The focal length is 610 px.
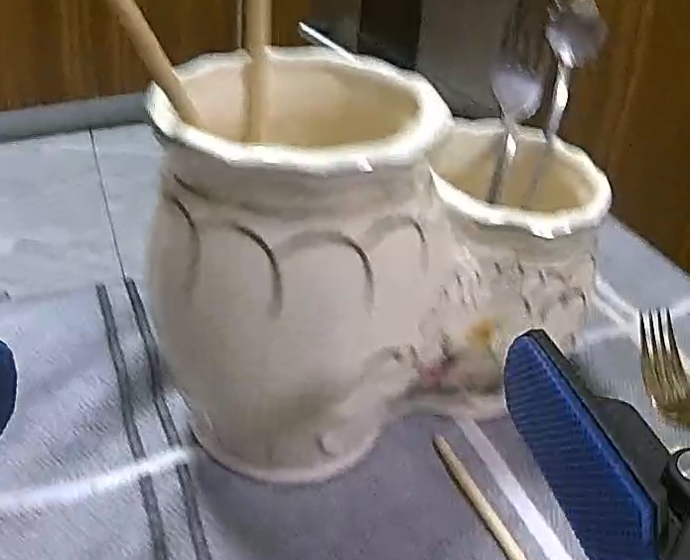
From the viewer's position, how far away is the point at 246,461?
21.2cm

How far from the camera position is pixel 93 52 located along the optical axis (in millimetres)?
1401

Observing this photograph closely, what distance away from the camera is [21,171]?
1.338 m

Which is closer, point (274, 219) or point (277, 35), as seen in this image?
point (274, 219)

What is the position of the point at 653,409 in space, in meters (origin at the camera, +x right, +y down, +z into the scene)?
(0.144, 0.065, 0.255)

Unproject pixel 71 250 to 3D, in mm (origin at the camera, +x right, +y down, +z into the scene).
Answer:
(-536, -47, 1124)

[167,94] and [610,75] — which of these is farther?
[610,75]

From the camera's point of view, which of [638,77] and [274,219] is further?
[638,77]

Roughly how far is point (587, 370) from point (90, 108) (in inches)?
60.34

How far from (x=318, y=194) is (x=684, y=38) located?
18.76 inches

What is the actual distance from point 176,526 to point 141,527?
0.012 meters

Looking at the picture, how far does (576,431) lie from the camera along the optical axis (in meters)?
0.093

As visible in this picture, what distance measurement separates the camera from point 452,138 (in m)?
0.241

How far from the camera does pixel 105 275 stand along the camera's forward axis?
107.7cm

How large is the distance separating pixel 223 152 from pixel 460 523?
15.6cm

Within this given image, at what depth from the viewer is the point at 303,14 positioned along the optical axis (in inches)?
45.72

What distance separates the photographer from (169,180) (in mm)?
157

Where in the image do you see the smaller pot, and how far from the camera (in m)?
(529, 238), 0.191 m
